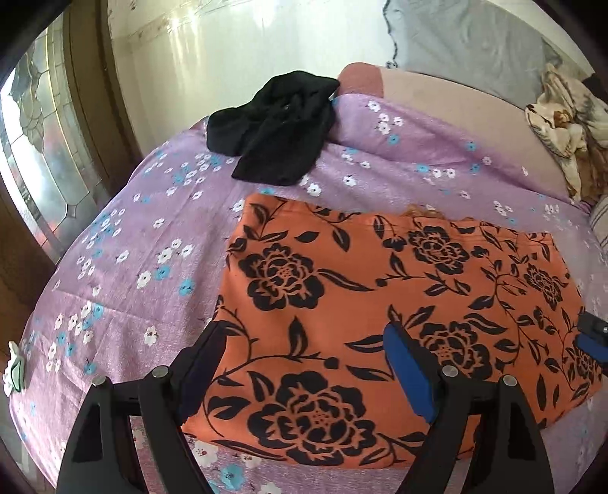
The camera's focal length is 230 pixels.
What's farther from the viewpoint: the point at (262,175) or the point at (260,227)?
The point at (262,175), by depth.
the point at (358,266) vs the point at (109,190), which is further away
The point at (109,190) sits farther back.
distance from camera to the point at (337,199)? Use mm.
Depth: 323 mm.
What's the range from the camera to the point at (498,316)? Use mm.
Somewhere near 158 mm.
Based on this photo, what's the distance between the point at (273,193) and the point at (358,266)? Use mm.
Close to 194 mm.
